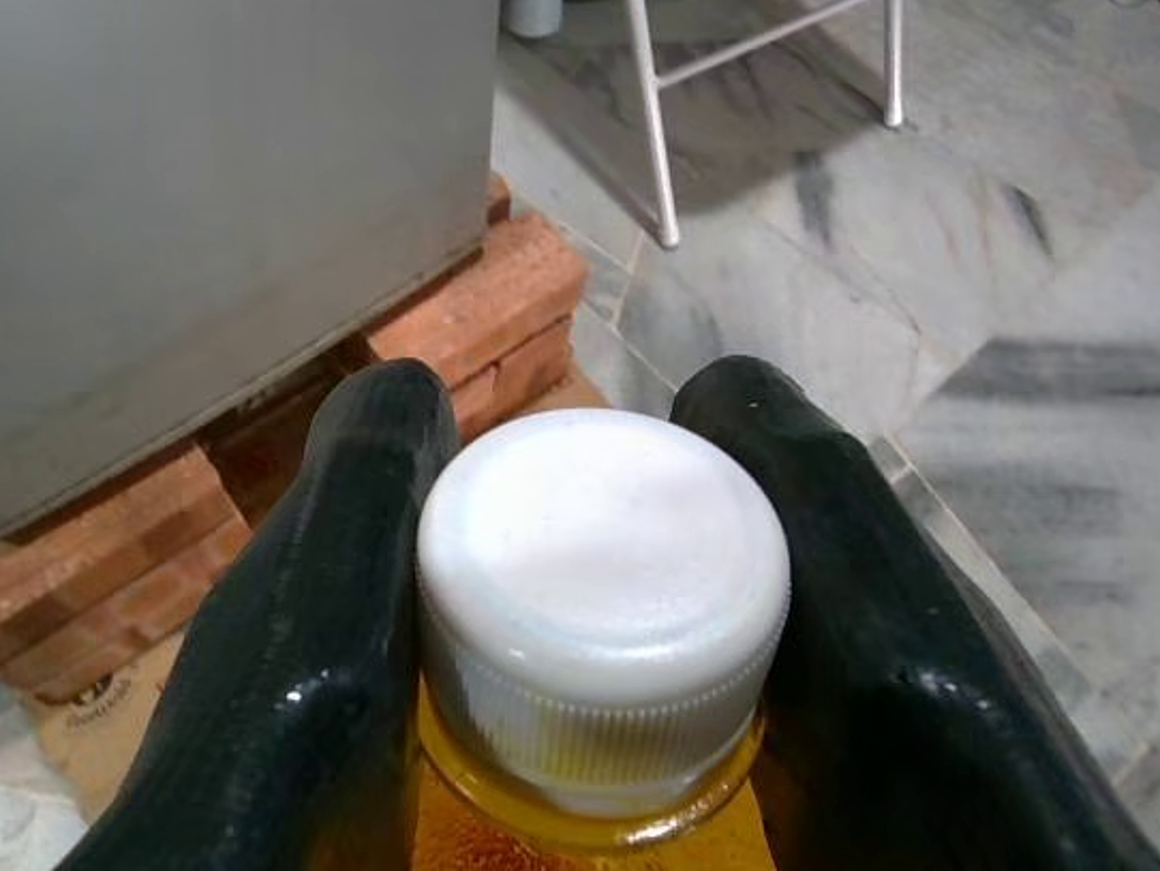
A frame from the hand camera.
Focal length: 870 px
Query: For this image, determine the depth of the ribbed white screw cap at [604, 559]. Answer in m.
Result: Around 0.064 metres.
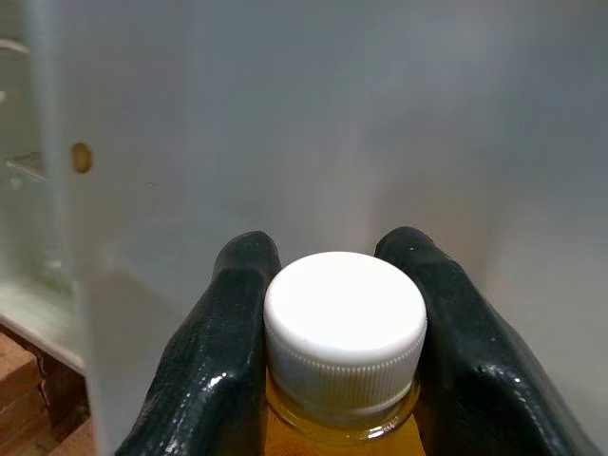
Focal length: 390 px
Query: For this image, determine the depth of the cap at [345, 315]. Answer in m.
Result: Around 0.062 metres.
